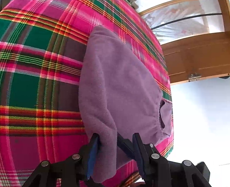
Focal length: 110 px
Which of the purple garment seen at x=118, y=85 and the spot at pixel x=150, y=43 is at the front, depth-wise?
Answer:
I'd say the purple garment seen at x=118, y=85.
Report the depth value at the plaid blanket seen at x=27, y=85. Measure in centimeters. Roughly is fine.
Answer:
9 centimeters.
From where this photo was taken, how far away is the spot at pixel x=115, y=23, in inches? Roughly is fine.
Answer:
Around 10 inches.
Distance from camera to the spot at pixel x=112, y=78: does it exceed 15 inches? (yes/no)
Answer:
no
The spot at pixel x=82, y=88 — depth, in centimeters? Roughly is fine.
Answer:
It's 13 centimeters away.
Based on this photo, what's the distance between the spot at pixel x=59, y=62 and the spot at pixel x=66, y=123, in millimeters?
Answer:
Around 81 millimeters.
